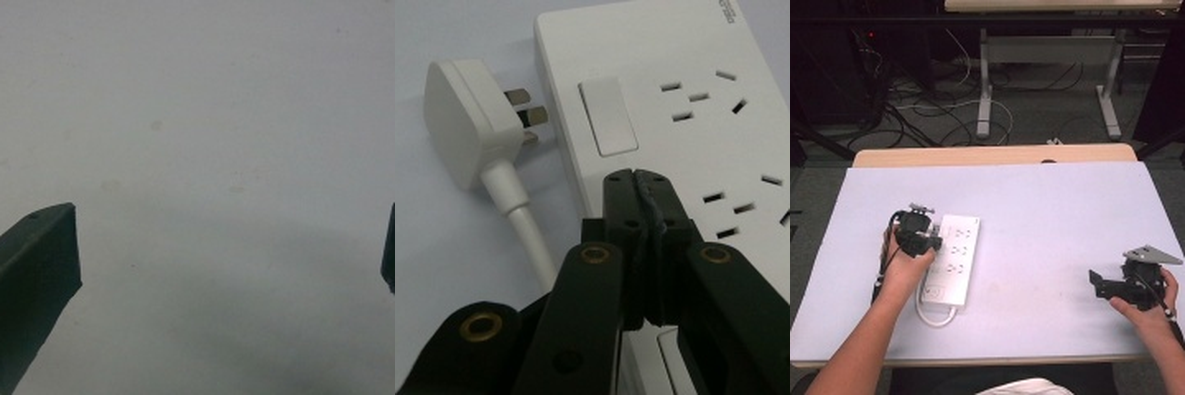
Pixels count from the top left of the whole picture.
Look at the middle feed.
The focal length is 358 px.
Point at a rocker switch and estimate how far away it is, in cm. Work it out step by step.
Location: (608, 115)
Edges: (589, 121), (625, 110)
Apparent size = sqrt((625 - 589)**2 + (121 - 110)**2) = 38 px
True size ~ 1.3 cm
Depth = focal length * true size / apparent size = 358 * 1.3 / 38 = 12.2 cm
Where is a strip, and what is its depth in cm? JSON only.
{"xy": [720, 130], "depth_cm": 12.8}
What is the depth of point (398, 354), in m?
0.116
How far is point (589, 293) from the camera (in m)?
0.061
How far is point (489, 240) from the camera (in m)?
0.131
